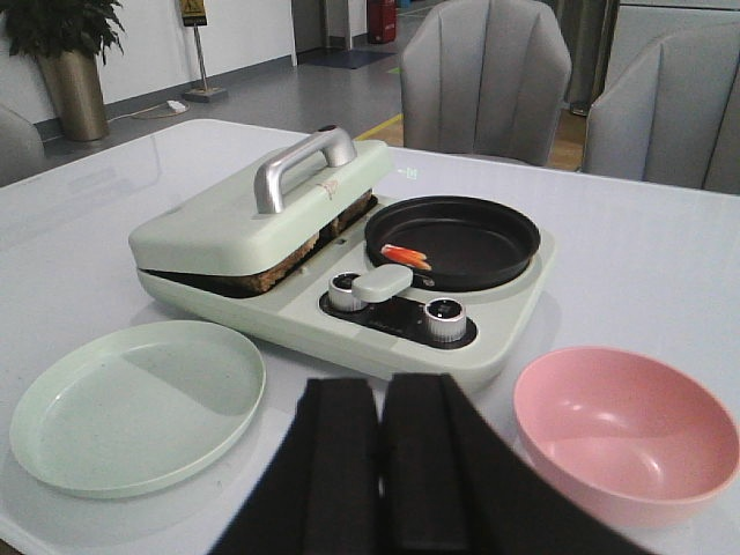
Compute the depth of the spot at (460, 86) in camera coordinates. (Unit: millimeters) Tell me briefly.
1753 mm.
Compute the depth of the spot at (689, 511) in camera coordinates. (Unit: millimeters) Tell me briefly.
305 mm.
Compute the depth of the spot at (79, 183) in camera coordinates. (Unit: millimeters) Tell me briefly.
885 mm.
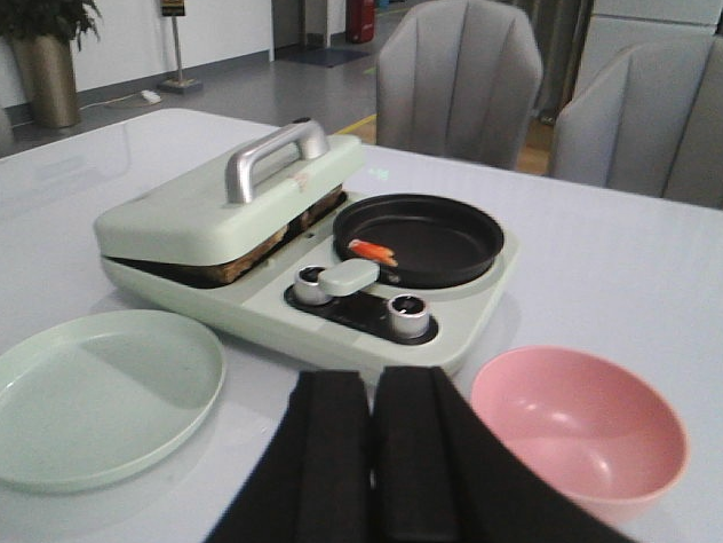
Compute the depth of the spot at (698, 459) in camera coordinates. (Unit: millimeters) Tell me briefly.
414 mm.
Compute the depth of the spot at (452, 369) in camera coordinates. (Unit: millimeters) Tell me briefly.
409 mm.
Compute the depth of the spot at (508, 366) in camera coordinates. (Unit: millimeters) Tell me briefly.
421 mm.
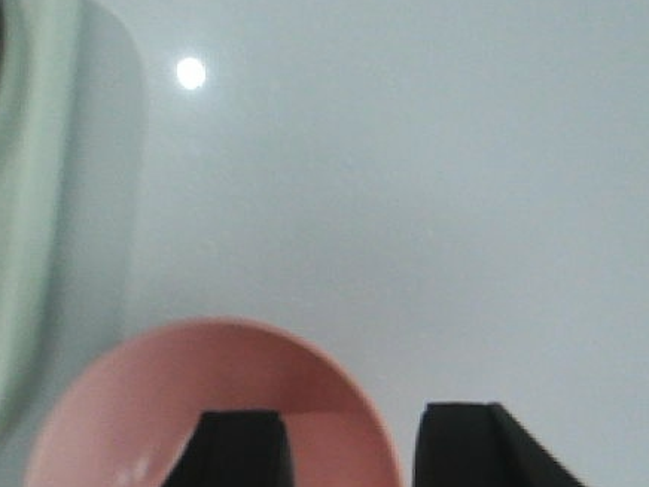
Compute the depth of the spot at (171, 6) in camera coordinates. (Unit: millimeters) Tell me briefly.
356 mm.
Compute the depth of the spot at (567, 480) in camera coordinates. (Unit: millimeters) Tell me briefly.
87 mm.
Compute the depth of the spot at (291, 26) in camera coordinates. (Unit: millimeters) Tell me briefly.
351 mm.
